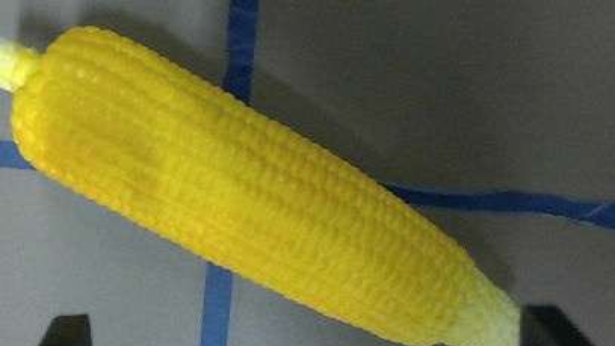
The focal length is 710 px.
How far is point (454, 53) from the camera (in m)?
0.266
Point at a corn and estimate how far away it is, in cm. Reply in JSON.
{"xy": [244, 188], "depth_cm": 22.9}
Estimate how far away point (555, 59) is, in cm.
26.6
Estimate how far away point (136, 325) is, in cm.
29.0
